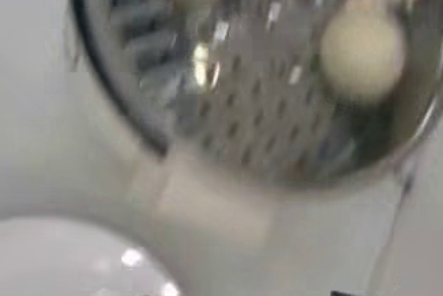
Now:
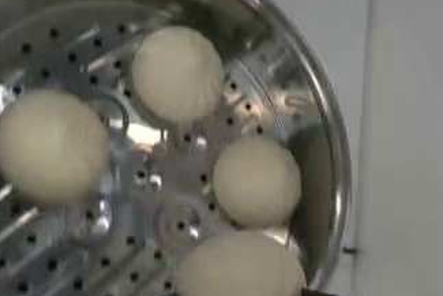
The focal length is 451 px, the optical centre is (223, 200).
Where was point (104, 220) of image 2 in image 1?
[221, 34]
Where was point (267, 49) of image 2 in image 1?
out of view
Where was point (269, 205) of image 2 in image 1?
[374, 69]
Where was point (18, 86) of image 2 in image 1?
out of view
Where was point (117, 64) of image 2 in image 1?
out of view
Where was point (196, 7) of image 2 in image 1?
out of view
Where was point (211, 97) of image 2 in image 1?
out of view
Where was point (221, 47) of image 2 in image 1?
out of view
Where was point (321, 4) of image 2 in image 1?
out of view
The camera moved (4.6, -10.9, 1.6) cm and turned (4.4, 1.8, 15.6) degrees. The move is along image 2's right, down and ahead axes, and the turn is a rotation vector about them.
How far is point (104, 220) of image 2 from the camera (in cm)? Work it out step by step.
Same point in image 1: (221, 34)
Lens distortion: small
Without the rotation = (221, 34) rotated by (-4.4, -1.8, -15.6) degrees = (168, 80)
Disparity in y = 80 - 220 = -140 px
Pixels from centre = 80 - 200 = -120 px
Depth = (focal length * move down - pixels from centre * move ahead) / disparity = (451 * (-10.9) - (-120) * 1.6) / (-140) = (-4915.9 - (-192)) / (-140) = -4723.9 / (-140) = 33.7 cm
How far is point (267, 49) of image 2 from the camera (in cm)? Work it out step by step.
Same point in image 1: out of view, so can't triangulate
Estimated depth ~ 37.0 cm
